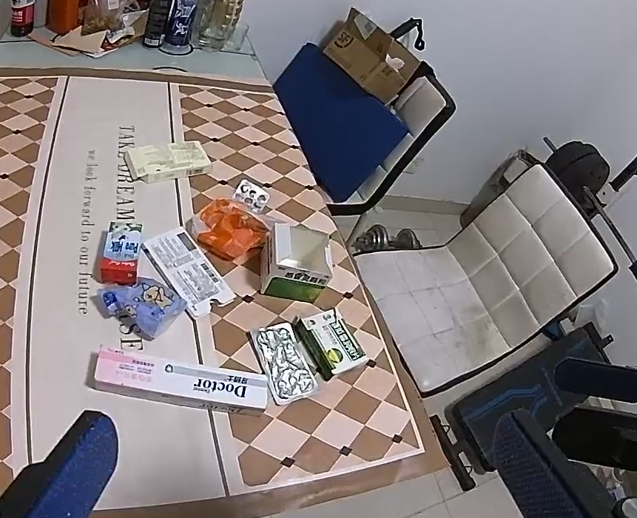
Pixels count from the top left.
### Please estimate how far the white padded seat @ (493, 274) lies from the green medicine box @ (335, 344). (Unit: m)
0.845

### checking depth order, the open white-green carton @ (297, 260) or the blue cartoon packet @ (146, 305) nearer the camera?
blue cartoon packet

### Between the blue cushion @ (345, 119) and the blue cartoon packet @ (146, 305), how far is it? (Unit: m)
0.922

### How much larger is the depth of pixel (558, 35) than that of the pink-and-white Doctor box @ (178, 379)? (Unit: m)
0.953

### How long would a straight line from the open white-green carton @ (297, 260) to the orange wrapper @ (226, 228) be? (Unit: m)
0.127

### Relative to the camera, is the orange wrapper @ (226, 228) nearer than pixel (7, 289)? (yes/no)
No.

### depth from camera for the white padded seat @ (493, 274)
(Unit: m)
1.323

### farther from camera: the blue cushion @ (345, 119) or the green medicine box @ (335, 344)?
blue cushion

